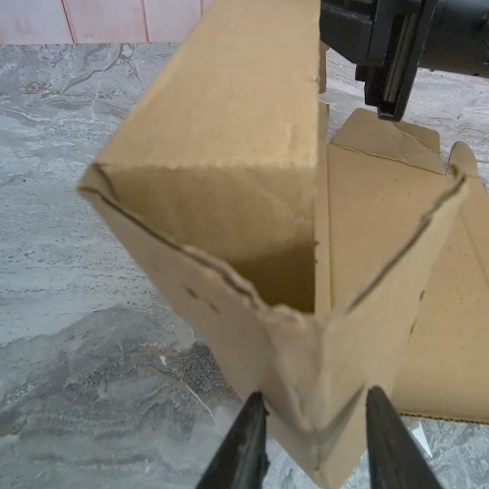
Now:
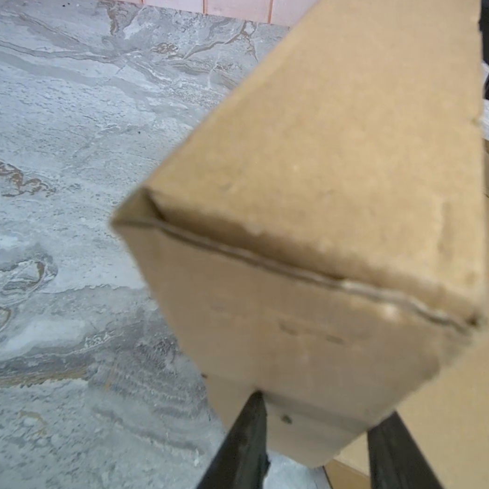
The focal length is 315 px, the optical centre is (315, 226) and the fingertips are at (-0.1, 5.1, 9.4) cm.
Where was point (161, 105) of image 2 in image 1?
[43, 148]
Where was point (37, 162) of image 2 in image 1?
out of view
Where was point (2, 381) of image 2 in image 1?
out of view
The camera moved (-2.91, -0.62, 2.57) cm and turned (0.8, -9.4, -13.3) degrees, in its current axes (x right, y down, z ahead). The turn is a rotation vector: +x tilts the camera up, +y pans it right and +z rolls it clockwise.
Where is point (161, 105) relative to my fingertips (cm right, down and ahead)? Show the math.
In image 1: (43, 148)
Lens distortion: small
Without the rotation = (43, 148) rotated by (-0.8, 9.4, 13.3) degrees = (144, 113)
Disparity in x = 144 - 161 = -17 px
Pixels from centre = 144 - 315 = -171 px
Depth = (focal length · move right - pixels from centre · move ahead) / disparity = (315 · (-2.91) - (-171) · 2.57) / (-17) = (-916.65 - (-439.47)) / (-17) = -477.18 / (-17) = 28.1 cm
Right of the camera ≈ -13.8 cm
Down from the camera ≈ -10.2 cm
From the fingertips = (right, down, depth) - fingertips = (-13.8, -10.2, 28.1) - (-0.1, 5.1, 9.4) = (-13.7, -15.3, 18.7) cm
Between the fingers? no
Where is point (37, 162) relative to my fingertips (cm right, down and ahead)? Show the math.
In image 1: out of view, so can't triangulate
Depth by eye ≈ 21.7 cm
Right of the camera ≈ -19.2 cm
Down from the camera ≈ -4.2 cm
From the fingertips = (right, down, depth) - fingertips = (-19.2, -4.2, 21.7) - (-0.1, 5.1, 9.4) = (-19.1, -9.3, 12.3) cm
Between the fingers? no
